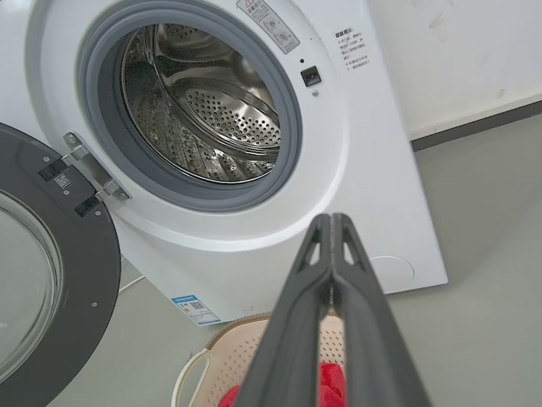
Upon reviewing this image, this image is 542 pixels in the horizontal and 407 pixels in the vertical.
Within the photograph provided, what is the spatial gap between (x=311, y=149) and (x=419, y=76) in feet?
2.06

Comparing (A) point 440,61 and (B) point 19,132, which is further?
(A) point 440,61

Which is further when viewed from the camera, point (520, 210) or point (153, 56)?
point (153, 56)

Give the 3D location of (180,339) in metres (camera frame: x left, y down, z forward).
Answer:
(0.238, 0.364, 0.904)

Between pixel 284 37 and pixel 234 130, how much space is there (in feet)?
1.71

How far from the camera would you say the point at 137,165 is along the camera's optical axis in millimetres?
606

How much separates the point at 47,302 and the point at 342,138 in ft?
1.68

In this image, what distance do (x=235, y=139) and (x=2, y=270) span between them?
1.874 ft

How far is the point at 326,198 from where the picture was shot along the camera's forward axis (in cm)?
53.3

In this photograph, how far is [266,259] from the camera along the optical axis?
2.105 ft

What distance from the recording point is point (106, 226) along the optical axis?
0.61m

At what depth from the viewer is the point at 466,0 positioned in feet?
2.52

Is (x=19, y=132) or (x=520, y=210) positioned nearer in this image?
(x=19, y=132)

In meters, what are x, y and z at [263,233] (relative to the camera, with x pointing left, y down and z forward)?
(0.014, 0.057, 0.621)

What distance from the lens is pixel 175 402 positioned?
52.5 cm

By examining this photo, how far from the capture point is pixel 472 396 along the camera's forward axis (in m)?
0.45

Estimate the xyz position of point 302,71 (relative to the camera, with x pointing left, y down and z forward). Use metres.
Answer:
(-0.041, -0.176, 0.432)

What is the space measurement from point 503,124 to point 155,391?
1.22 metres

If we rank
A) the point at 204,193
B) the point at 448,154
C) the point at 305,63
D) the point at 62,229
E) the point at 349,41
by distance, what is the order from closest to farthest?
the point at 349,41 < the point at 305,63 < the point at 62,229 < the point at 204,193 < the point at 448,154

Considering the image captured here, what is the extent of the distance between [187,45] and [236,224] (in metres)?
0.49

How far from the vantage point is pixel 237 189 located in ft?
2.02

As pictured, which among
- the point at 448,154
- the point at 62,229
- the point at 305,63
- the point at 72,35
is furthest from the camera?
the point at 448,154

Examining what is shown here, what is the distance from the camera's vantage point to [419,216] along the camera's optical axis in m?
0.50
